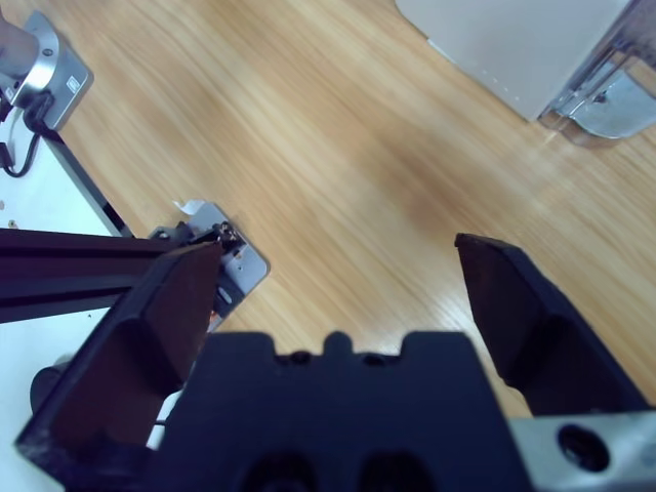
Which of the two, the spot at [282, 122] or the spot at [26, 349], is further from the camera?
Answer:
spot at [26, 349]
Give me the range from the camera to the spot at [130, 91]. (in inches) Leave out the unit.
Answer:
15.1
Is the spot at [131, 108] nearer to the camera than the spot at [416, 223], or the other way round?
Answer:
spot at [416, 223]
How far into the scene is the spot at [617, 141], counting from the camera in inches? Leave out the unit.
Answer:
9.8
Compute the depth of the spot at [572, 193] in camera coordinates. (in inches) Leave out the unit.
Answer:
10.3
